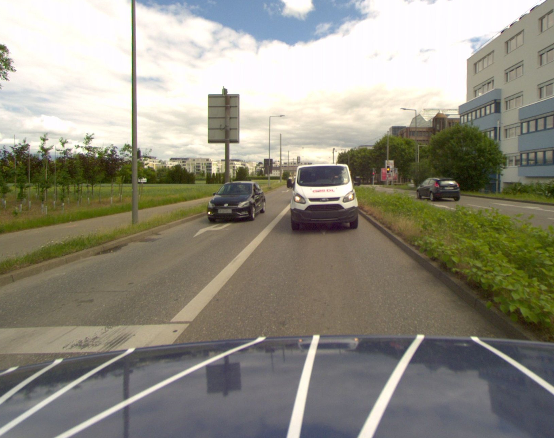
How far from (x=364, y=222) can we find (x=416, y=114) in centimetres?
3028

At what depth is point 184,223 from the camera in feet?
37.9

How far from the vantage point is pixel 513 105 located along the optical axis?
3556 cm

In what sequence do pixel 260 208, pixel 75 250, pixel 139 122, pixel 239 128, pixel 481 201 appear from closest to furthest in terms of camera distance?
1. pixel 75 250
2. pixel 139 122
3. pixel 260 208
4. pixel 481 201
5. pixel 239 128

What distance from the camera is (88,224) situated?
16.3 metres

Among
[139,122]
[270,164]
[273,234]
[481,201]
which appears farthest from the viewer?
[270,164]

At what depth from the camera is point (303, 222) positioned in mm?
8317

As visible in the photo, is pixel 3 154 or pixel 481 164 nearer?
pixel 481 164

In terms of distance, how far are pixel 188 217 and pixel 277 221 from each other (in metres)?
3.50

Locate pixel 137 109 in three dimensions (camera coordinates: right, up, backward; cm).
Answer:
(-472, 383, -1100)

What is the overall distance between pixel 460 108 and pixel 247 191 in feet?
158

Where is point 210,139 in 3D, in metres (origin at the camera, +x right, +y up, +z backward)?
(-4.60, 5.67, -22.13)

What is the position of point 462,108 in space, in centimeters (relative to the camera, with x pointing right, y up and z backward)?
(3007, 1765, -4476)

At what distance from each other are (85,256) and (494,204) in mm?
18489

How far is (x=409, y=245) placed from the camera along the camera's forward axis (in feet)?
20.5

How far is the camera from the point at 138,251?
26.3 feet

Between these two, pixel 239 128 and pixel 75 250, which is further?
pixel 239 128

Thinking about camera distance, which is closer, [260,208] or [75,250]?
[75,250]

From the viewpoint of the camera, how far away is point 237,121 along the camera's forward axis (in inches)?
854

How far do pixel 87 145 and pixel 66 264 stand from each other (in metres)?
28.0

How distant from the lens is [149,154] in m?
29.6

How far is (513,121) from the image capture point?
33727 millimetres

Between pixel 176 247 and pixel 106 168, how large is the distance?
21987mm
